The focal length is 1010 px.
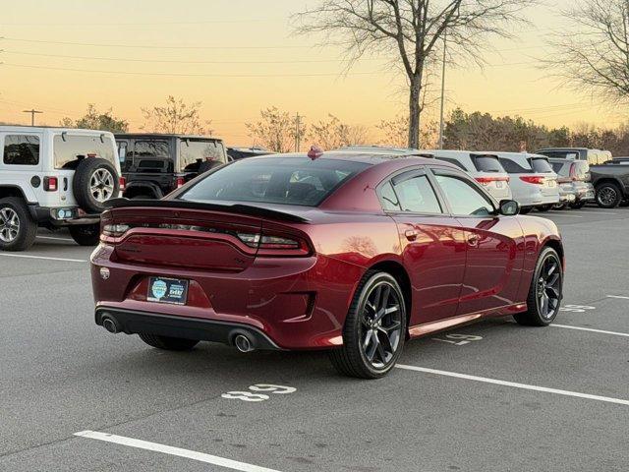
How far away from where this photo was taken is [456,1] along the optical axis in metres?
41.3

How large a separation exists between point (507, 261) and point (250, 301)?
2943mm

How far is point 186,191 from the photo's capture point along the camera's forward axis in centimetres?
726

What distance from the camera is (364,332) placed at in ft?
21.6

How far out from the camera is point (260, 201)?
6.79m

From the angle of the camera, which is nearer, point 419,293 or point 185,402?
point 185,402

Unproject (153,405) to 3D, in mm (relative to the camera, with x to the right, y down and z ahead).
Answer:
(-924, 975, 5824)

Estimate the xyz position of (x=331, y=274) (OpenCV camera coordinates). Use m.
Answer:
(0.10, 0.24, 6.18)

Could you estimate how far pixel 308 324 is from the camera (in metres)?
6.10

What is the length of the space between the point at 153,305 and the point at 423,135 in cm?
6539

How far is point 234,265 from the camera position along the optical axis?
6109 millimetres

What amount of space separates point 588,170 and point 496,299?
82.9 feet

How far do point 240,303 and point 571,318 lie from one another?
4.49m

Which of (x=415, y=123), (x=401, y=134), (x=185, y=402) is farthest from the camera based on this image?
(x=401, y=134)

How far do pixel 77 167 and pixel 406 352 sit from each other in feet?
29.4

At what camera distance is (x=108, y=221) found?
22.2 ft

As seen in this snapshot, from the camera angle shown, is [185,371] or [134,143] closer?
[185,371]

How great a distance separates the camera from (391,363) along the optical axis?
674 cm

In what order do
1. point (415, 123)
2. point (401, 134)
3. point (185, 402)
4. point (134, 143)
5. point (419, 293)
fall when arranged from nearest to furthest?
1. point (185, 402)
2. point (419, 293)
3. point (134, 143)
4. point (415, 123)
5. point (401, 134)

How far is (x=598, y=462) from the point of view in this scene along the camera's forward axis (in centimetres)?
493

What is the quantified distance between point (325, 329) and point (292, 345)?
0.25m

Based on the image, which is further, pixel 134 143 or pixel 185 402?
pixel 134 143

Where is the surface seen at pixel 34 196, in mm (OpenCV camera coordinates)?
(-4191, -597, 15188)
